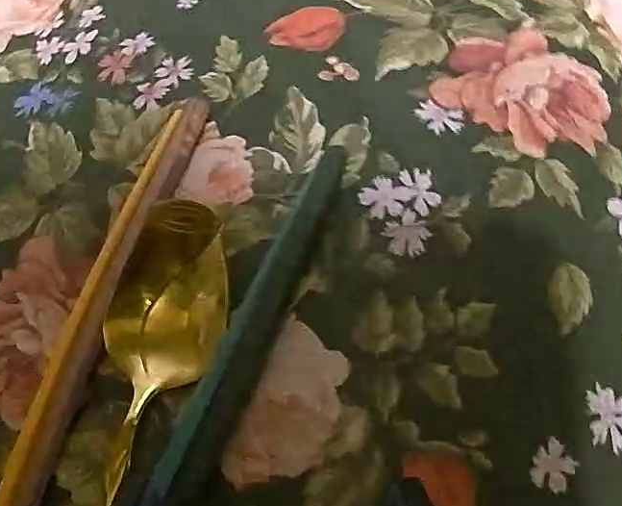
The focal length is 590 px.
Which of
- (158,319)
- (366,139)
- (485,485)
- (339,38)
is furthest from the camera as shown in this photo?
(339,38)

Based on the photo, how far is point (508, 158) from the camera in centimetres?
16.7

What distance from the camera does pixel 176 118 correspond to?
0.611 feet

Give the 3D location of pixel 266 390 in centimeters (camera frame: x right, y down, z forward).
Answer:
(-1.0, 3.3, 13.8)

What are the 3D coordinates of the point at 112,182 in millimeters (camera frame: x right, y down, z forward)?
(-61, -23, 177)

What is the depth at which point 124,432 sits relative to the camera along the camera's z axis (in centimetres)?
14.0

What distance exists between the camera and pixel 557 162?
16.5 cm

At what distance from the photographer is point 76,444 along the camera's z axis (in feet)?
0.457

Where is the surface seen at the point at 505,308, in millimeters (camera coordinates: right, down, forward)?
(48, 12, 140)

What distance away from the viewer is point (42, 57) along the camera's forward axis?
21.0 cm

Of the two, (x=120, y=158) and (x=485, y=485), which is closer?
(x=485, y=485)

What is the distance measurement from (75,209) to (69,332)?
43mm

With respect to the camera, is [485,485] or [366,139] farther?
[366,139]

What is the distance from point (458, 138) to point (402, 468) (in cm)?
9.7

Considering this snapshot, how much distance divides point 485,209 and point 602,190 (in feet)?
0.129

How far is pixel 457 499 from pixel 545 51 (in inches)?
6.10

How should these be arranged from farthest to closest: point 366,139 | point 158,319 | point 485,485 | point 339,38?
point 339,38, point 366,139, point 158,319, point 485,485

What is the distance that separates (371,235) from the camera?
0.154 m

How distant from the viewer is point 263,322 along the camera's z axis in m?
0.144

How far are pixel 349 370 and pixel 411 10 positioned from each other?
13.8 cm

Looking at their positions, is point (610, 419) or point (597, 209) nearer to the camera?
point (610, 419)

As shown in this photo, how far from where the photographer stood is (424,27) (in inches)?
7.83
